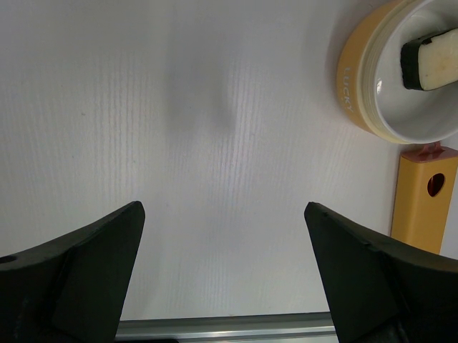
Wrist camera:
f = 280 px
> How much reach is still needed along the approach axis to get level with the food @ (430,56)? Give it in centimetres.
13.3 centimetres.
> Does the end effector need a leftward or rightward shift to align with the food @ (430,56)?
Right.
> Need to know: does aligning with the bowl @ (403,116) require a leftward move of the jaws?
No.
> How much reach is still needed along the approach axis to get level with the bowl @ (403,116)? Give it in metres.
0.126 metres.
